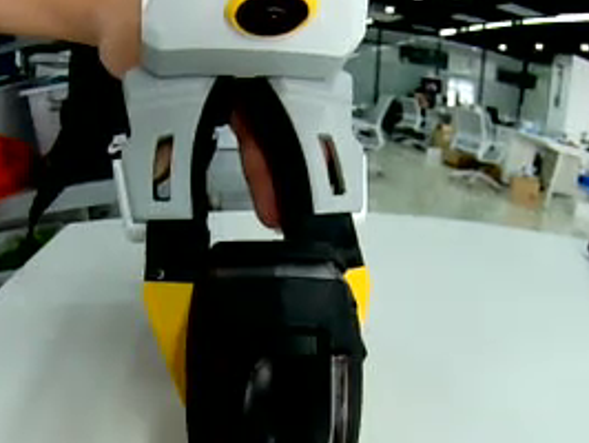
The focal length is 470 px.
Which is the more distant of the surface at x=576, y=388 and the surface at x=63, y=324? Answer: The surface at x=63, y=324.
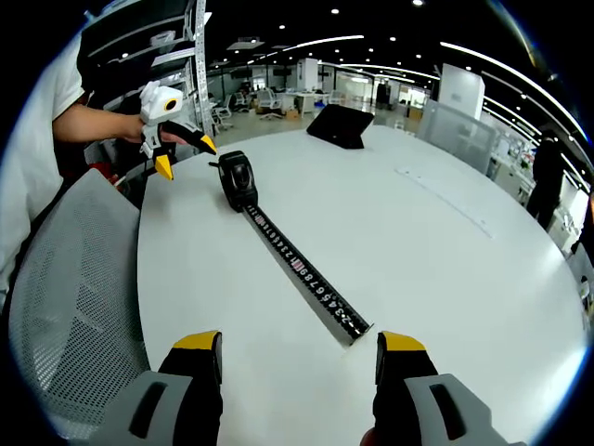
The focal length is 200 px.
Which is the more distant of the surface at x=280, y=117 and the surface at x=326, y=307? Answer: The surface at x=280, y=117.
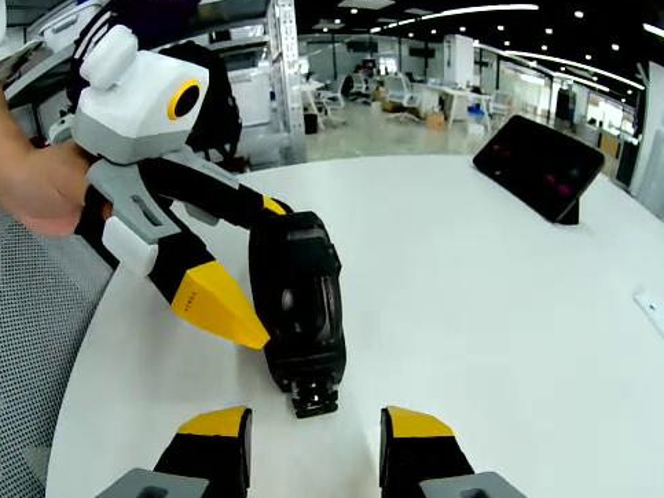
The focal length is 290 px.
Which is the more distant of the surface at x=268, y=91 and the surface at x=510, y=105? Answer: The surface at x=510, y=105.
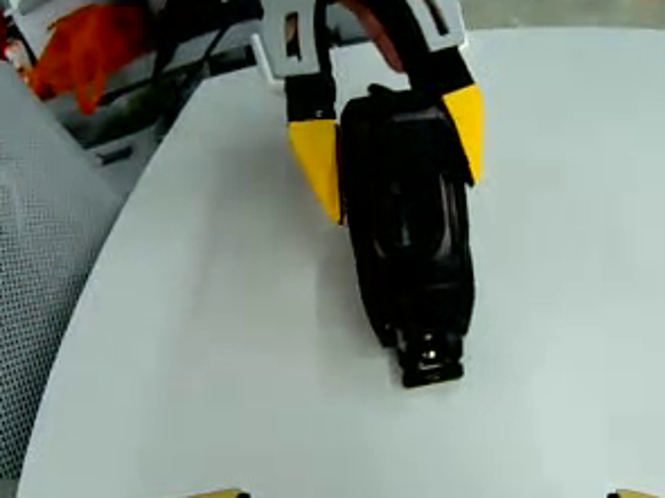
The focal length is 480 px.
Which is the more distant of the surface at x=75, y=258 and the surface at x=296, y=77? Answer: The surface at x=75, y=258.
